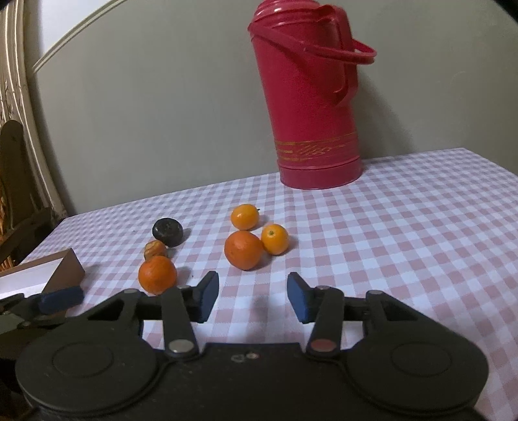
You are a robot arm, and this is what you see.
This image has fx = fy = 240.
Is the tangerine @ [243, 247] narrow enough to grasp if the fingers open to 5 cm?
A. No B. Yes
B
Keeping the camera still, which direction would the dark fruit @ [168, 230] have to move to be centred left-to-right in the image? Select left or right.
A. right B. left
A
